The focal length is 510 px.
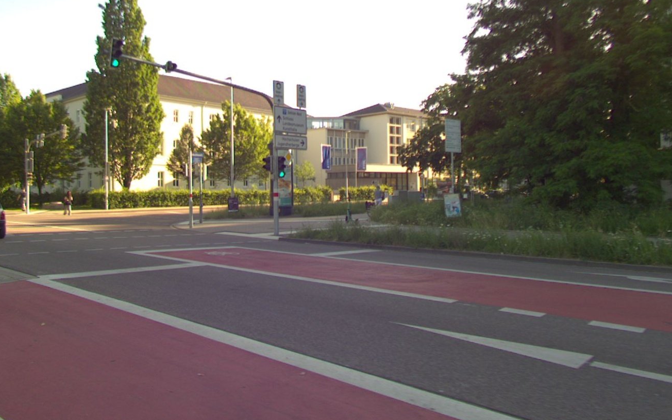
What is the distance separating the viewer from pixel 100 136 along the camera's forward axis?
155 feet

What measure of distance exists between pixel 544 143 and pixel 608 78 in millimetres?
3363

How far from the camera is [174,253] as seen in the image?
12.6 metres

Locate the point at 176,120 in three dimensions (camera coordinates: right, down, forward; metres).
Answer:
(-21.09, -11.42, 65.60)

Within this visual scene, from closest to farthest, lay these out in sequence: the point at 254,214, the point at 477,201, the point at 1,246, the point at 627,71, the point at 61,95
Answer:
1. the point at 1,246
2. the point at 627,71
3. the point at 477,201
4. the point at 254,214
5. the point at 61,95

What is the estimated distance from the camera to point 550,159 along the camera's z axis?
19.7 metres

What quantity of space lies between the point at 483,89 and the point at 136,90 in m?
33.3

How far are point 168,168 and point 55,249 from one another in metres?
42.7

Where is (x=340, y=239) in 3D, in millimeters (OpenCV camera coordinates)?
(112, 914, 16735)

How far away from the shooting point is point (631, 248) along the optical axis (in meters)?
12.0

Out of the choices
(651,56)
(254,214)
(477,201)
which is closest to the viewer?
(651,56)

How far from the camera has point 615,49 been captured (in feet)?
69.2

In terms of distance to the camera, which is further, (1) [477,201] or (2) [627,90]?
(1) [477,201]

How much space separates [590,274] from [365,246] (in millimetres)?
6501

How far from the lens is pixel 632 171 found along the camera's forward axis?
18.2 metres

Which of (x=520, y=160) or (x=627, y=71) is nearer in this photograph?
(x=627, y=71)

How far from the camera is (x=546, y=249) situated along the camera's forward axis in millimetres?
13022

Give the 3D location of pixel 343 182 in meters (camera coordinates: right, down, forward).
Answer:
(0.96, -3.82, 72.75)

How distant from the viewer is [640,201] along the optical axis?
19.6 m

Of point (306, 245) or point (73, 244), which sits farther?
point (306, 245)

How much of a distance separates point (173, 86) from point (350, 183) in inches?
1096

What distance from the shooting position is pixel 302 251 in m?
14.1

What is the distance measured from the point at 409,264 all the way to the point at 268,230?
37.5 feet
